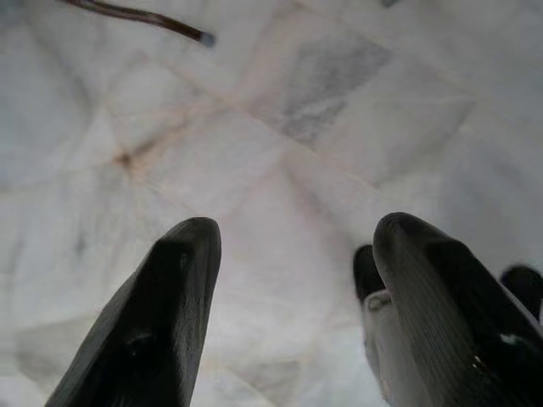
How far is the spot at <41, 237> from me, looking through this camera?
About 0.826 m
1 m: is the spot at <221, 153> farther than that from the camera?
No
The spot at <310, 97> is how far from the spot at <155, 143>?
About 0.359 m
